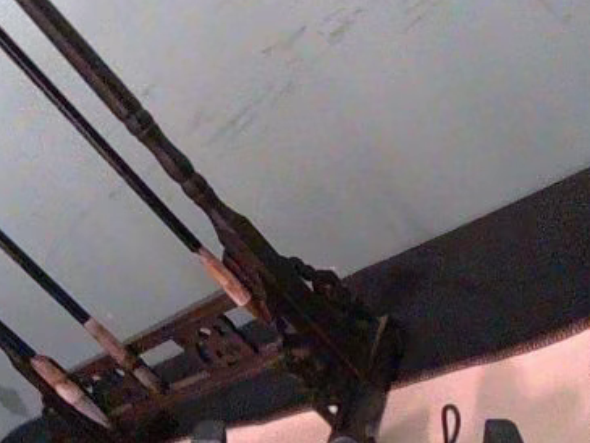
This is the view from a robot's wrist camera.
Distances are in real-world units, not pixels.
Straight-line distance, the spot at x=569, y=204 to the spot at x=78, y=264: 49.6 cm.
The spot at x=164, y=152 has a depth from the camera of 31.4 cm.
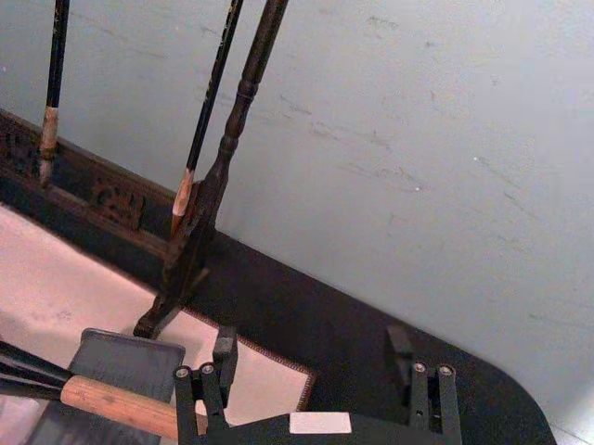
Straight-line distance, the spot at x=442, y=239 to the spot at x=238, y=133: 26.7 cm.
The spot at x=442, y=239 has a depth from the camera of 40.7 cm.
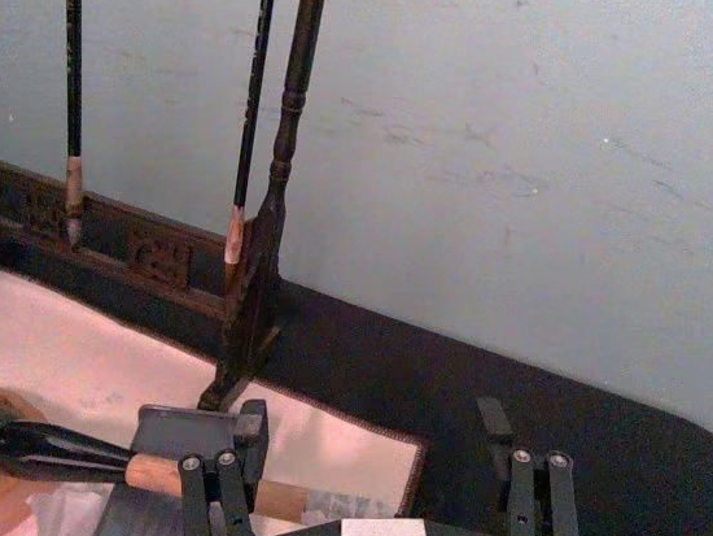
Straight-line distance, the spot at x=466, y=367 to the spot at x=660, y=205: 20.1 cm.
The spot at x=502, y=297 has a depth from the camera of 46.3 cm.
